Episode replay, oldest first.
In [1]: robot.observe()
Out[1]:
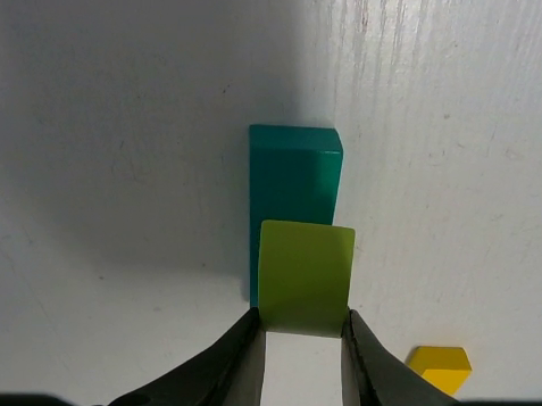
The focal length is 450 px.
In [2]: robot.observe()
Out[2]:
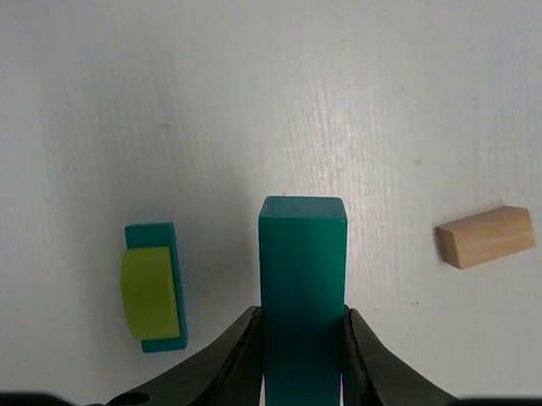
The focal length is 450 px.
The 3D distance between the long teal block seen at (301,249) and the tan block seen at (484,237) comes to 6.7 inches.
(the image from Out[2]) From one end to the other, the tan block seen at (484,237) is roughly 2.2 inches.
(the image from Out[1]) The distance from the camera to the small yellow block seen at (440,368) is 8.0 inches.
